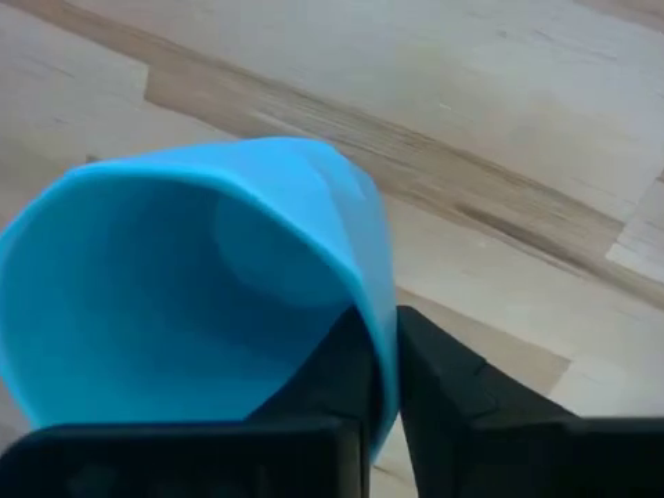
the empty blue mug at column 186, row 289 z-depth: 0.146 meters
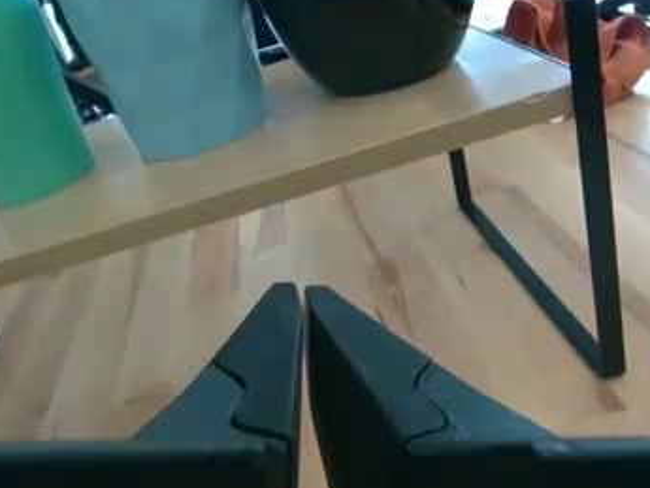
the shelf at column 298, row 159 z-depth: 0.247 meters
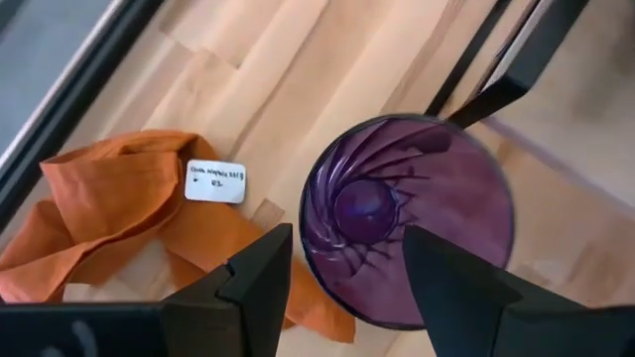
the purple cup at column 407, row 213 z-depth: 0.144 meters
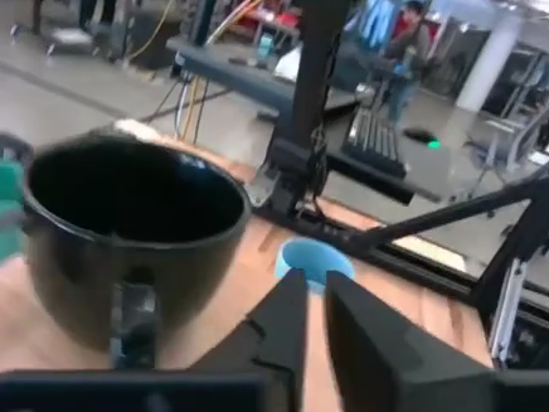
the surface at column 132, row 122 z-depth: 0.872 meters
